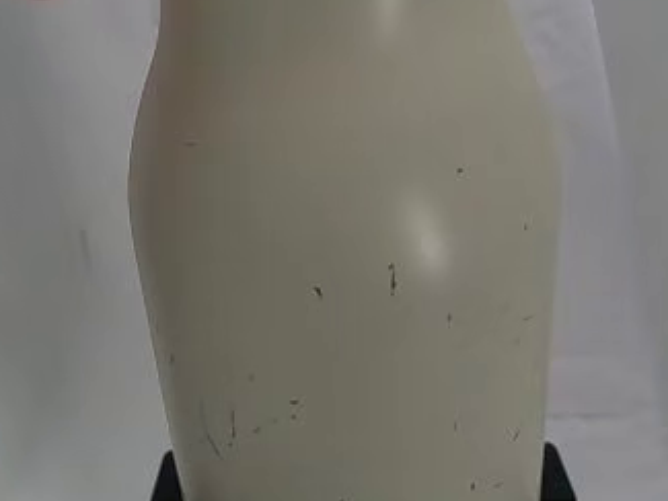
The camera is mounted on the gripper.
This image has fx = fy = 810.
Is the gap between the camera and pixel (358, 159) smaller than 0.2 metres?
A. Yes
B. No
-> A.
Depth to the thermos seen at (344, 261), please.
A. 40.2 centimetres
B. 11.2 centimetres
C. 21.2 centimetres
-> B.
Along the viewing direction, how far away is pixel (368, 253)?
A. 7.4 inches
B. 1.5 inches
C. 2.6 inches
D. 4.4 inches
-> D.
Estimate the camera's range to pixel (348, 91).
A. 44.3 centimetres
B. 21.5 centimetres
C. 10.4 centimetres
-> C.
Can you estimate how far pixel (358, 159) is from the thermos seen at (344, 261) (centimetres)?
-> 1.5 centimetres.
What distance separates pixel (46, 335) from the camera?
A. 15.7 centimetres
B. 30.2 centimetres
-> B.
